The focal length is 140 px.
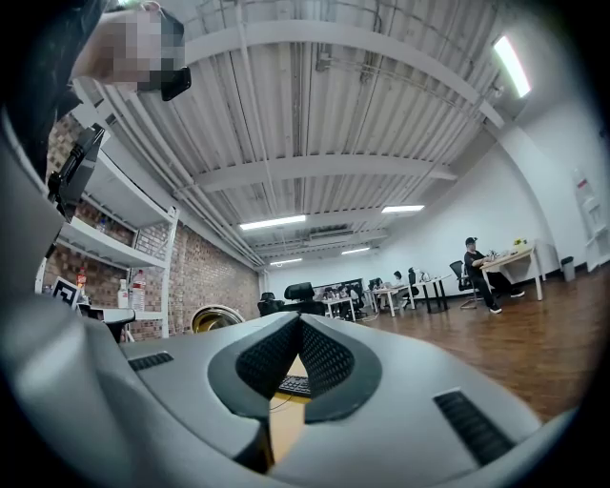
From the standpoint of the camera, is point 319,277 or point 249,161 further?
point 319,277

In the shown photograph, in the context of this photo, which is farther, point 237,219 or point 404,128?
point 237,219

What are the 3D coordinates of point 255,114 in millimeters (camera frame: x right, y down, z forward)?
(-422, -1140, 1002)

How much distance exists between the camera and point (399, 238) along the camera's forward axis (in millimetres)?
4160

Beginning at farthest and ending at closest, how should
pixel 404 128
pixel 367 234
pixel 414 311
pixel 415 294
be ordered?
pixel 367 234, pixel 415 294, pixel 414 311, pixel 404 128

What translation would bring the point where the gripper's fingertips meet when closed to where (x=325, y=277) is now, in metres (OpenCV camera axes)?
(0.734, 1.108, 4.472)

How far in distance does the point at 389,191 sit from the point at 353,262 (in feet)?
8.324

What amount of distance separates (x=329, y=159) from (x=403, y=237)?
368.5 cm

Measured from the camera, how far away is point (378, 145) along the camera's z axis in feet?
5.968

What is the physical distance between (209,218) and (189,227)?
0.366 meters

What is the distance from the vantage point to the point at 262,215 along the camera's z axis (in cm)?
313.6

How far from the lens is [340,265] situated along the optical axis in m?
4.653

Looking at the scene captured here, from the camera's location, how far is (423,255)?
335.0 cm

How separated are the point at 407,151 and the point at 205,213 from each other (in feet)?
11.656

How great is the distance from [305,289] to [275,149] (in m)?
1.826

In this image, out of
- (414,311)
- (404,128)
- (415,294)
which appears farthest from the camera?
(415,294)

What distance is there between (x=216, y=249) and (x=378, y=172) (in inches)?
136.57

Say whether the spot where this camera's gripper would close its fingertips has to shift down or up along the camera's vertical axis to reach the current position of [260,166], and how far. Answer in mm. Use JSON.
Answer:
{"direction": "up", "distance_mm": 1105}

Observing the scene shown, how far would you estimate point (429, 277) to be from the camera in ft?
8.040

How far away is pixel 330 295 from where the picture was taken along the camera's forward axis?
439.3 cm

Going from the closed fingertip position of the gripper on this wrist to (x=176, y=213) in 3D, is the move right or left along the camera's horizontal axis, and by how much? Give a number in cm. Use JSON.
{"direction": "left", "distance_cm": 119.2}

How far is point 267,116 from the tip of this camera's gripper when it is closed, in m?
1.950

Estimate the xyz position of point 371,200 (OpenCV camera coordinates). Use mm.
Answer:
(1643, -1006, 3213)

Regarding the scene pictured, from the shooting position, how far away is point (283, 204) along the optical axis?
114.05 inches

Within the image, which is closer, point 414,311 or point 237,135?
point 237,135

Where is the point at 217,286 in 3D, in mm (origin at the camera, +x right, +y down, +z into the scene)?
(-1798, 932, 2707)

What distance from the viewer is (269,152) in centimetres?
177.0
